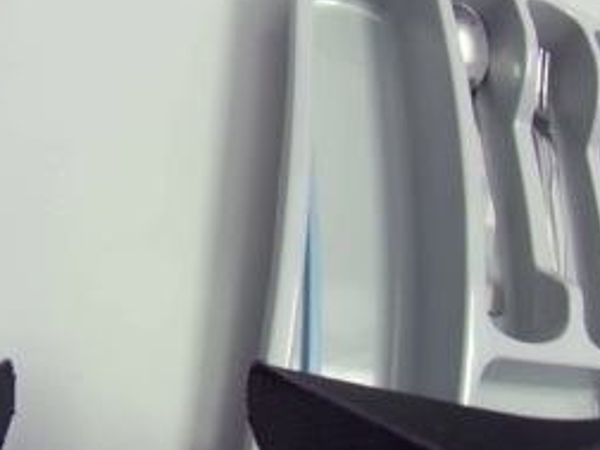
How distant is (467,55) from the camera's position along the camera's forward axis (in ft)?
1.068

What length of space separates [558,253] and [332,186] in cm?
15.1

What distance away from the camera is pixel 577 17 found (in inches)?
12.98

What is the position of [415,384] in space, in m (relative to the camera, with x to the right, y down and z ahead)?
(0.057, 0.072, 0.241)

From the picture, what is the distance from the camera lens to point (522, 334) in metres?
0.265

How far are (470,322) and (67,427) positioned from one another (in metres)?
0.172

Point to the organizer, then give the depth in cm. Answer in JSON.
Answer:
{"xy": [353, 167], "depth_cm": 28.6}

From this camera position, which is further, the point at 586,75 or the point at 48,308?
the point at 586,75

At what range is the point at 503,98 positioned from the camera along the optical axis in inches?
12.59

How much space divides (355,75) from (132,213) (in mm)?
158

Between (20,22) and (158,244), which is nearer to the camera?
(158,244)

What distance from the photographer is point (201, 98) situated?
27.9cm

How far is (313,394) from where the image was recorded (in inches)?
3.49

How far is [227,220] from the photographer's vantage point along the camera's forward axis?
0.837 feet

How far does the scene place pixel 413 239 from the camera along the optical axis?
27.5 cm

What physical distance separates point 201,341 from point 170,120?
0.115m

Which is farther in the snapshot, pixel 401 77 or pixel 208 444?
pixel 401 77

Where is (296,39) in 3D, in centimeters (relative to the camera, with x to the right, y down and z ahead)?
(0.2, -8.5, 24.0)
